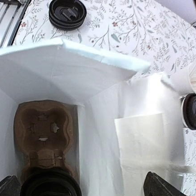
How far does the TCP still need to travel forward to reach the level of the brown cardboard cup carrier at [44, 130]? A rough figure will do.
Approx. 173 millimeters.
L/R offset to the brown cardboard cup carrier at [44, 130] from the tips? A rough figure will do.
Around 65 millimeters left.
